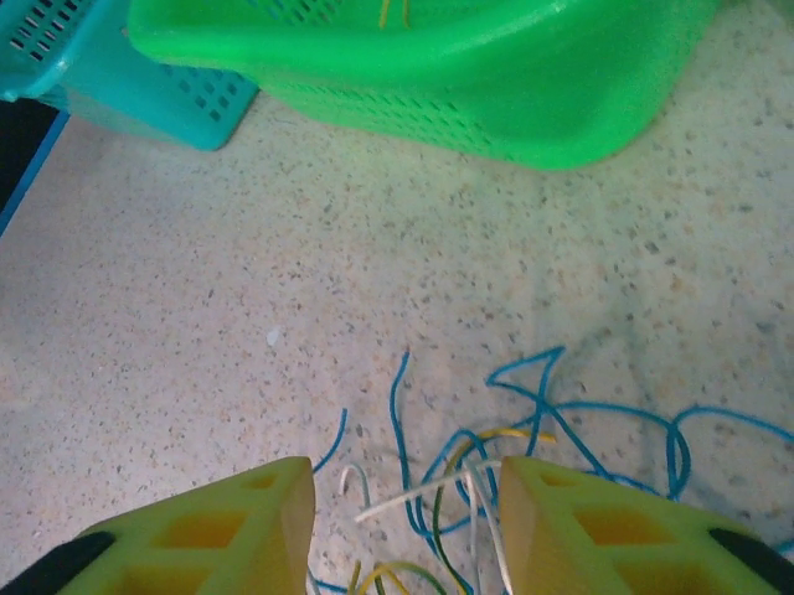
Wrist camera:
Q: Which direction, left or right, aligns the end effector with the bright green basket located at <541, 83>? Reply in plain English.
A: From the hand's current position, the bright green basket located at <541, 83> is to the right.
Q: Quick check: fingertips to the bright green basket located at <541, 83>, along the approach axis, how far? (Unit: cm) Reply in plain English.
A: To be level with the bright green basket located at <541, 83>, the gripper must still advance 6.8 cm.
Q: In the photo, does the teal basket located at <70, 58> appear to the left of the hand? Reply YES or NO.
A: YES.
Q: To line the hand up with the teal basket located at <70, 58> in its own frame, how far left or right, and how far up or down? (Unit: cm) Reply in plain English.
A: The in-plane displacement from the gripper axis to the teal basket located at <70, 58> amounts to 15.6 cm left and 7.5 cm up.
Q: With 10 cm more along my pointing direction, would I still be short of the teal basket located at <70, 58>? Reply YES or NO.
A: YES.
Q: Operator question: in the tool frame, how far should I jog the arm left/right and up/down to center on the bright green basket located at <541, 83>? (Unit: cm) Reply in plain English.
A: Aligning the claw with the bright green basket located at <541, 83> in the end effector's frame takes 3.5 cm right and 6.8 cm up.
